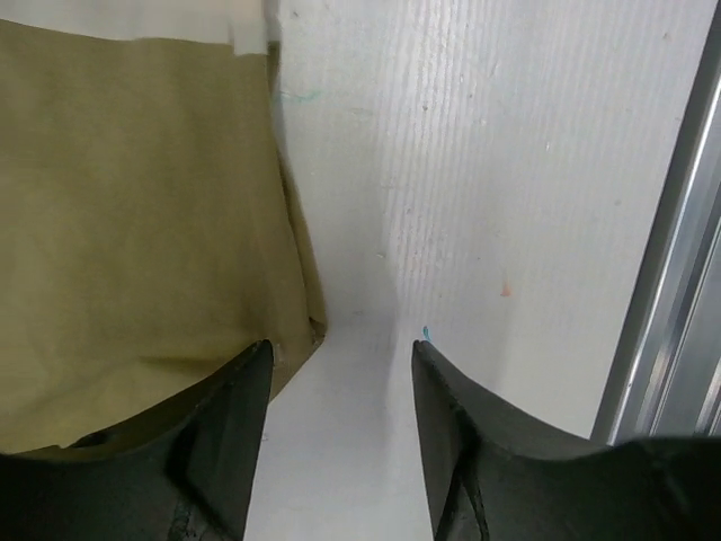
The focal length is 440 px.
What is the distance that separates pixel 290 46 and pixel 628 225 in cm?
14.3

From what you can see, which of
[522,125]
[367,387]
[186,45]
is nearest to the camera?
[186,45]

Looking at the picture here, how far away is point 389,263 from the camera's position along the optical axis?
167 mm

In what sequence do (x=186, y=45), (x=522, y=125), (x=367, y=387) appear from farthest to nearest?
(x=367, y=387) → (x=522, y=125) → (x=186, y=45)

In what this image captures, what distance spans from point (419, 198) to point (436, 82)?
0.131 ft

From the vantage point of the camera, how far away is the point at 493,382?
0.187 meters

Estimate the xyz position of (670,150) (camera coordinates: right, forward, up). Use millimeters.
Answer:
(115, 165, 47)

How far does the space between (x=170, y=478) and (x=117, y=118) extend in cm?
11.5

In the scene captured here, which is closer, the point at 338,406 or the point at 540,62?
the point at 540,62

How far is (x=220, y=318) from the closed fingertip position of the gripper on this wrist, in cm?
4.4

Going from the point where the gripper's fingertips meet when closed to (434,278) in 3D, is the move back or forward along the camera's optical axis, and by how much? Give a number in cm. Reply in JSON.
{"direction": "forward", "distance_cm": 2.2}

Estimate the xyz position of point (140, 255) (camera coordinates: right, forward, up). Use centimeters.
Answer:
(-7.4, 14.2, 0.6)

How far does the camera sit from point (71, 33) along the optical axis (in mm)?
134

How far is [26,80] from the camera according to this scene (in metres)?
0.134

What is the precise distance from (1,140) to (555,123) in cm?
18.4

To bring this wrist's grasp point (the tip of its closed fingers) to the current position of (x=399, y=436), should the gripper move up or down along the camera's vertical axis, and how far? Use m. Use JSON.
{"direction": "down", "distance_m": 0.046}

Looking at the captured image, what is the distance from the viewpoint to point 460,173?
16.0cm

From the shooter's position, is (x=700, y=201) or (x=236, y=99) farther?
(x=700, y=201)

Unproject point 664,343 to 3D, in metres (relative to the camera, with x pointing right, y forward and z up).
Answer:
(0.126, 0.185, -0.029)

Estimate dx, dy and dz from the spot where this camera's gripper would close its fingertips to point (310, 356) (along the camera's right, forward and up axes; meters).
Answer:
(-0.015, 0.025, -0.008)

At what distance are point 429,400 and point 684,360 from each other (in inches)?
5.51

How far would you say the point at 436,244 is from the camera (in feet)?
0.547

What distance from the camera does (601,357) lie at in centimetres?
18.8

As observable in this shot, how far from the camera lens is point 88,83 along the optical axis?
0.134 m

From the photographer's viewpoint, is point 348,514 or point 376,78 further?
point 348,514

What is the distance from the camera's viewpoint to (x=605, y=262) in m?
0.175
